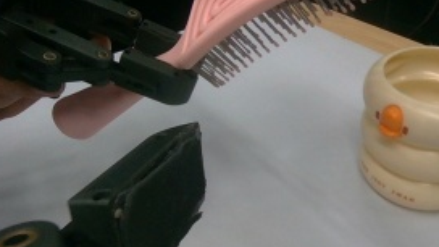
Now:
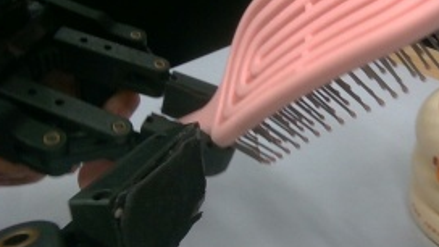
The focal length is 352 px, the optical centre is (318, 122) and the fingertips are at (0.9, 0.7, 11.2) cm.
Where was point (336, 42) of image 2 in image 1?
out of view
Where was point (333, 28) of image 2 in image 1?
out of view
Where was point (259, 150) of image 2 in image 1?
[214, 76]
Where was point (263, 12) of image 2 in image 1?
out of view
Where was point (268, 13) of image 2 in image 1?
out of view
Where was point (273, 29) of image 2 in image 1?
out of view
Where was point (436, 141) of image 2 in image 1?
[378, 97]
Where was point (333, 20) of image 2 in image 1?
out of view
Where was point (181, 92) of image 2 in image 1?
[151, 36]
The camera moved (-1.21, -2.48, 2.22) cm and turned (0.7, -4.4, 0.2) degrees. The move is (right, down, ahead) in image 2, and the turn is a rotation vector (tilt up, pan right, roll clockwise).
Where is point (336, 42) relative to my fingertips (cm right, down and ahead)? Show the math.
In image 1: out of view, so can't triangulate
Depth by eye ≈ 9.8 cm
Right of the camera = (x - centre x) · depth / focal length = (336 - 318) · 9.8 / 352 = 0.5 cm
Down from the camera = (y - centre y) · depth / focal length = (42 - 122) · 9.8 / 352 = -2.2 cm
From the fingertips = (right, down, depth) - fingertips = (0.5, -2.2, 9.8) - (0.9, 0.7, 11.2) = (-0.4, -2.9, -1.4) cm
Between the fingers? no
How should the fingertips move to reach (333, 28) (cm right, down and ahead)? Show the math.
In image 1: out of view, so can't triangulate
Depth by eye ≈ 10.4 cm
Right of the camera = (x - centre x) · depth / focal length = (333 - 318) · 10.4 / 352 = 0.4 cm
Down from the camera = (y - centre y) · depth / focal length = (28 - 122) · 10.4 / 352 = -2.8 cm
From the fingertips = (right, down, depth) - fingertips = (0.4, -2.8, 10.4) - (0.9, 0.7, 11.2) = (-0.5, -3.5, -0.8) cm
Between the fingers? no
